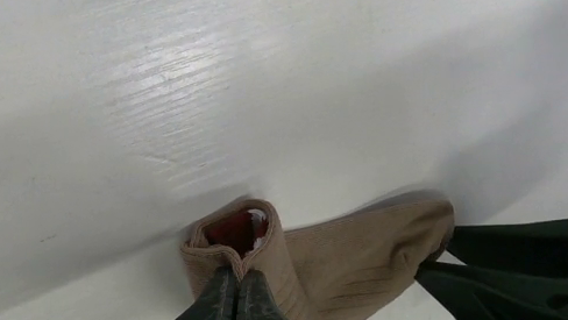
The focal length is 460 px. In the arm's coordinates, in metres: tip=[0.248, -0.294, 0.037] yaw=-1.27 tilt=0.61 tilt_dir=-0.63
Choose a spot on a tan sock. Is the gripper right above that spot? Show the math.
Tan sock: pixel (333, 271)
Spot straight below the gripper: (213, 244)
Gap right in the picture ≈ 0.057 m
Gap up in the picture ≈ -0.033 m
Picture right, in the arm's axes = (cos(yaw), sin(yaw)) = (cos(-1.27), sin(-1.27)) = (0.296, -0.955)
Picture up, in the arm's axes = (-sin(yaw), cos(yaw)) = (0.955, 0.296)
Move = gap right × picture right + gap up × picture up = 0.057 × (0.296, -0.955) + (-0.033) × (0.955, 0.296) = (-0.015, -0.064) m
Goal = tip + move = (0.248, -0.294) + (-0.015, -0.064) = (0.233, -0.358) m
Length of the move = √((-0.015)² + (-0.064)²) = 0.066 m
Lined up (within 0.02 m)? 0.066 ≥ 0.02, so no
